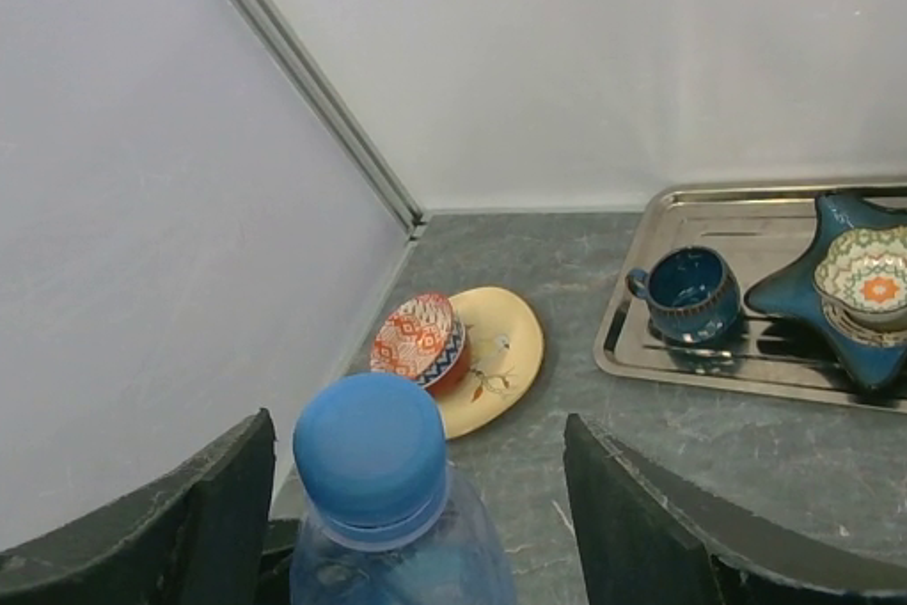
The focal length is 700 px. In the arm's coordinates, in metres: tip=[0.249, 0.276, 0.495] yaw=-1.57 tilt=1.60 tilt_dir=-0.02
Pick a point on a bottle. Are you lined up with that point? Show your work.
Bottle: at (402, 582)
Spot straight below the gripper: (418, 431)
Gap right in the picture ≈ -0.028 m
Gap up in the picture ≈ -0.013 m
Picture right, in the arm's axes = (cos(yaw), sin(yaw)) = (cos(-1.57), sin(-1.57)) = (0.001, -1.000)
Picture up, in the arm's axes = (-sin(yaw), cos(yaw)) = (1.000, 0.001)
Move = gap right * picture right + gap up * picture up = -0.028 * (0.001, -1.000) + (-0.013) * (1.000, 0.001) = (-0.013, 0.028) m
Goal = tip + move = (0.249, 0.276) + (-0.013, 0.028) = (0.236, 0.304) m
Length of the move = sqrt((-0.013)^2 + 0.028^2) = 0.031 m
Lined up (within 0.02 m)? 0.031 >= 0.02, so no
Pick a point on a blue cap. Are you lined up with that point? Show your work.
Blue cap: at (370, 440)
Spot straight below the gripper: (418, 431)
Gap right in the picture ≈ -0.007 m
Gap up in the picture ≈ -0.005 m
Picture right, in the arm's axes = (cos(yaw), sin(yaw)) = (cos(-1.57), sin(-1.57)) = (0.001, -1.000)
Picture up, in the arm's axes = (-sin(yaw), cos(yaw)) = (1.000, 0.001)
Move = gap right * picture right + gap up * picture up = -0.007 * (0.001, -1.000) + (-0.005) * (1.000, 0.001) = (-0.005, 0.007) m
Goal = tip + move = (0.249, 0.276) + (-0.005, 0.007) = (0.244, 0.283) m
Length of the move = sqrt((-0.005)^2 + 0.007^2) = 0.009 m
Lined up (within 0.02 m)? 0.009 < 0.02, so yes
